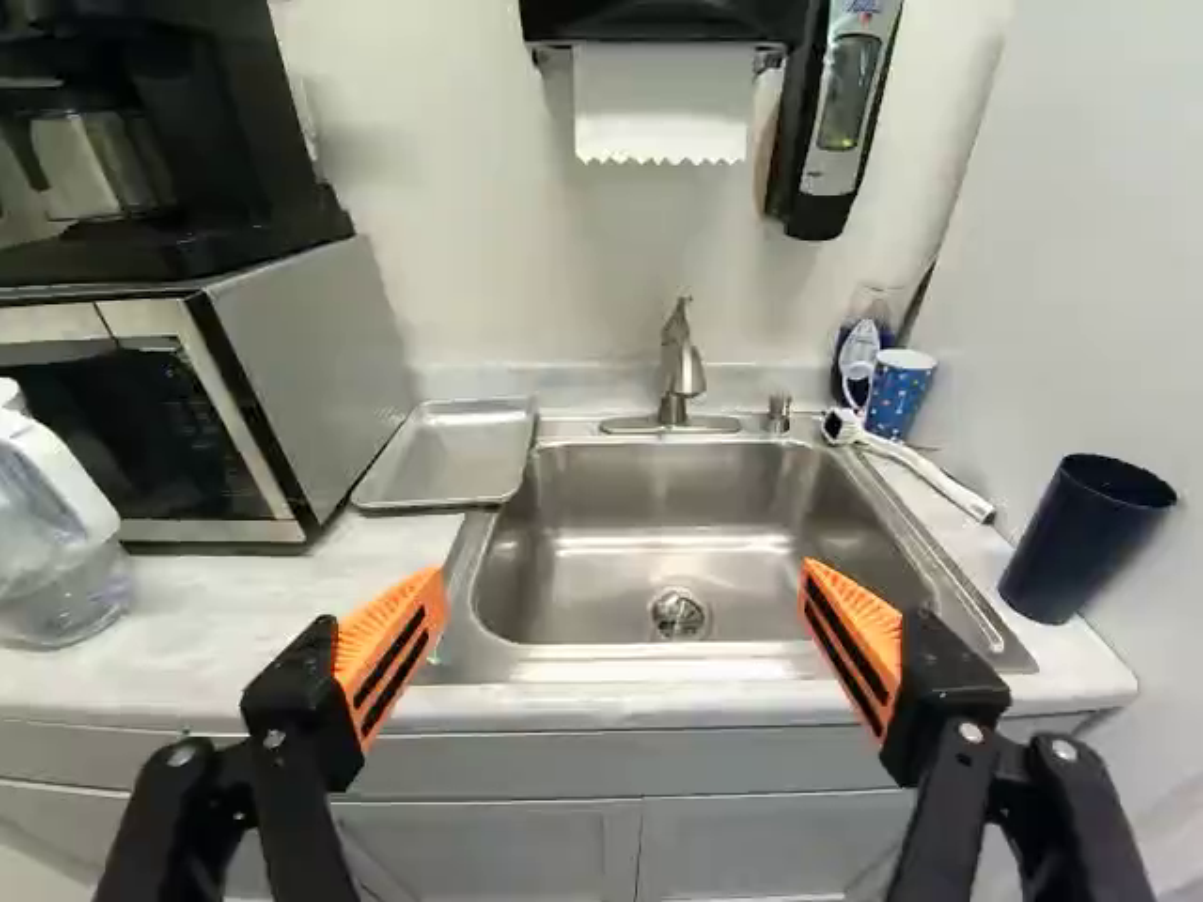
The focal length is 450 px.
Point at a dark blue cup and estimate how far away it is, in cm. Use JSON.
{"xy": [1085, 540], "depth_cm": 41.2}
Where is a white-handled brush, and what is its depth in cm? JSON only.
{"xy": [921, 470], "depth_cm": 68.5}
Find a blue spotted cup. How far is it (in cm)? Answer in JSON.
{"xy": [899, 397], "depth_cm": 72.4}
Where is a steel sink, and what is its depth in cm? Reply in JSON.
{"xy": [564, 596], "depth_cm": 77.3}
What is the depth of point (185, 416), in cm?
44.9
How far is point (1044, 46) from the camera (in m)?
0.508
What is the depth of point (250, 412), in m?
0.459
